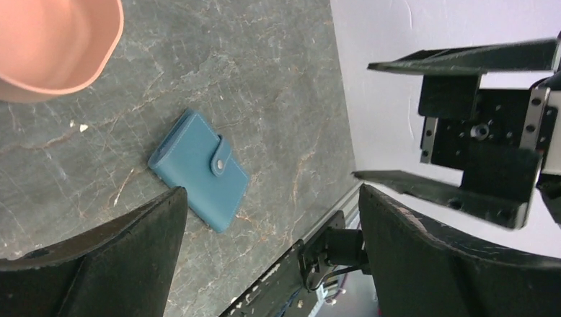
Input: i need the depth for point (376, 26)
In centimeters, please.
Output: Depth: 72.4 cm.
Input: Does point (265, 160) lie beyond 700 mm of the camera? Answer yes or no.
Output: No.
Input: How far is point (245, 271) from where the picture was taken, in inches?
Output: 14.5 in.
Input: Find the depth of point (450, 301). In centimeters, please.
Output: About 7.2 cm.
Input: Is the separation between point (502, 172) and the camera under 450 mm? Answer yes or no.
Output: Yes.
